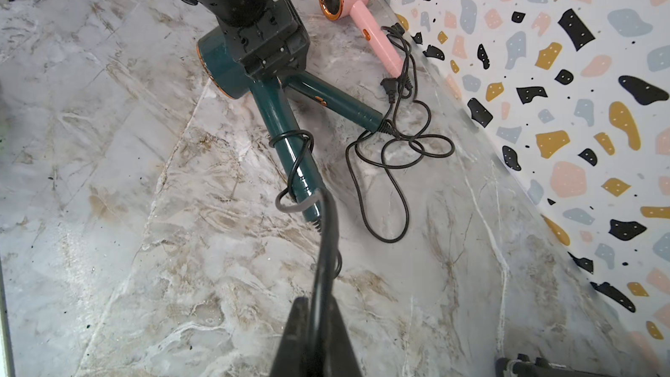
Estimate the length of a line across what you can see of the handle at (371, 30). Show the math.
Physical span ≈ 15.8 cm
Endpoints: (353, 4), (400, 73)
Span in the image = √((400 - 353)² + (73 - 4)²) = 83 px
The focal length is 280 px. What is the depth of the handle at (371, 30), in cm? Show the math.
Distance = focal length · physical span / span in the image = 280 · 15.8 / 83 = 53.3 cm
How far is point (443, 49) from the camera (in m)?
0.60
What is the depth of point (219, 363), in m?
0.32
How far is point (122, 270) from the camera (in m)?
0.34
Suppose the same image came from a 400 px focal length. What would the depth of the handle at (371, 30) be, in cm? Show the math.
Distance = focal length · physical span / span in the image = 400 · 15.8 / 83 = 76.1 cm
